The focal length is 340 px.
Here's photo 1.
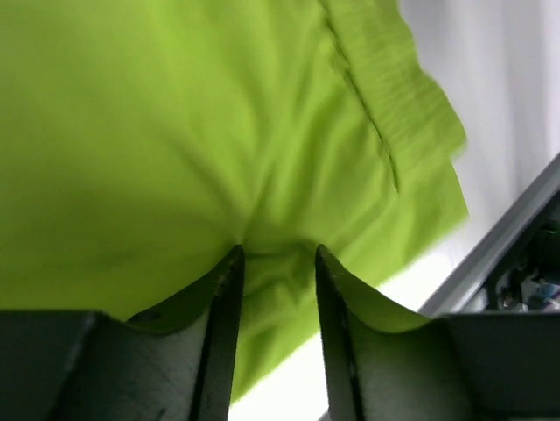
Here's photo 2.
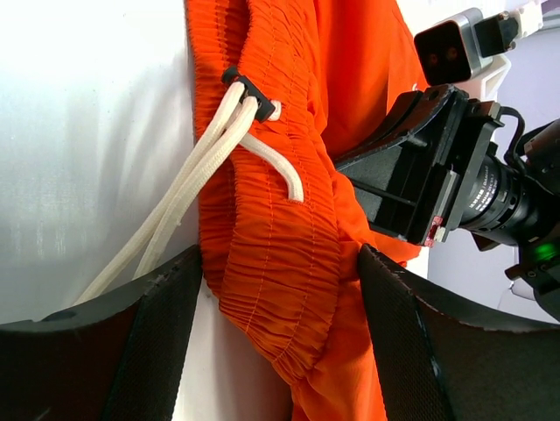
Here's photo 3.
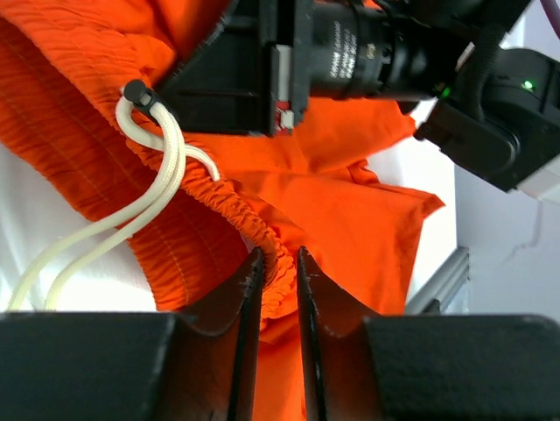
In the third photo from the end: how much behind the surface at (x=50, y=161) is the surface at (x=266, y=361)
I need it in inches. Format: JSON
{"value_in": 2.2}
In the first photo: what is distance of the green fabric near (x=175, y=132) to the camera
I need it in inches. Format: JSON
{"value_in": 5.0}
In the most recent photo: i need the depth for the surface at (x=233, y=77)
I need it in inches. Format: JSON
{"value_in": 7.2}
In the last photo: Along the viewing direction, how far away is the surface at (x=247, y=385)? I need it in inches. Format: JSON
{"value_in": 2.8}
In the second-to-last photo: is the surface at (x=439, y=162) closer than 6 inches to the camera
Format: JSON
{"value": false}
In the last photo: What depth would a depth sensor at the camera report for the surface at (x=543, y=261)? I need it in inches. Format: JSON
{"value_in": 25.3}
